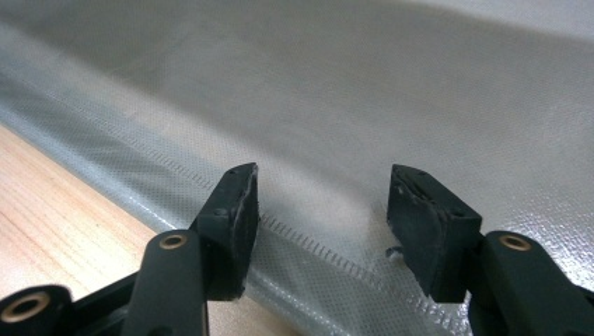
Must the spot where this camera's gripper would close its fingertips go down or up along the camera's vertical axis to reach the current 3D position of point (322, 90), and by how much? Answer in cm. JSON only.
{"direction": "up", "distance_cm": 4.5}

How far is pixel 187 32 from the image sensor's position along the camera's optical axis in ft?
0.619

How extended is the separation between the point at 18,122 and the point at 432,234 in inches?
7.94

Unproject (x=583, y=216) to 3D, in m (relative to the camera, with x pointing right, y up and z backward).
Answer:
(0.089, -0.015, -0.093)

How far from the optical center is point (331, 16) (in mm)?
191

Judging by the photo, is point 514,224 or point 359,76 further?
point 359,76

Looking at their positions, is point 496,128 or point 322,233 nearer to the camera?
point 322,233

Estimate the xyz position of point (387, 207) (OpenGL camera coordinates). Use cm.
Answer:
(2.9, -1.3, -9.6)

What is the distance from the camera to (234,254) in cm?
6.9

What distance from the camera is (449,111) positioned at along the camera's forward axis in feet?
0.434

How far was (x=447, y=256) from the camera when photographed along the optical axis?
6.8 cm

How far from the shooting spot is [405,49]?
0.166 metres

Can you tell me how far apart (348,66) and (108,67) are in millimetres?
140

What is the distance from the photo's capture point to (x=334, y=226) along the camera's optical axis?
0.099 metres

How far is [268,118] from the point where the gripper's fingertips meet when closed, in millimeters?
46

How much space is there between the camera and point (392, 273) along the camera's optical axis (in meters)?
0.089

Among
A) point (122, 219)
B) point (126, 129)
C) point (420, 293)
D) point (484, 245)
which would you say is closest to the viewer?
point (484, 245)

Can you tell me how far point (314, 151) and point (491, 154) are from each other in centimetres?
6.6

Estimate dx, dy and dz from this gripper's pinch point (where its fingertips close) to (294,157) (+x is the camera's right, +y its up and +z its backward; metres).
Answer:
(-0.009, 0.011, -0.009)

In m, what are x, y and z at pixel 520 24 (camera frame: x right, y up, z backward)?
(0.126, 0.081, -0.171)

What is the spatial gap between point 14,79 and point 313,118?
0.185 metres

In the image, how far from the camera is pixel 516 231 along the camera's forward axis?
3.69 inches

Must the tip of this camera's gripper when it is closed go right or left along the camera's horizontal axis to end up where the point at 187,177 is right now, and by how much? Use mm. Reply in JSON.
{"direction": "left", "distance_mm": 51}

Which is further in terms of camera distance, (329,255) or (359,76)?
(359,76)

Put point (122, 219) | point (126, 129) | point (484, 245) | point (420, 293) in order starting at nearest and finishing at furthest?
point (484, 245), point (420, 293), point (122, 219), point (126, 129)

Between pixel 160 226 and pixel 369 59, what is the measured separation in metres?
0.131

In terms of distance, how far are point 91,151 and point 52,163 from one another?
2.0 centimetres
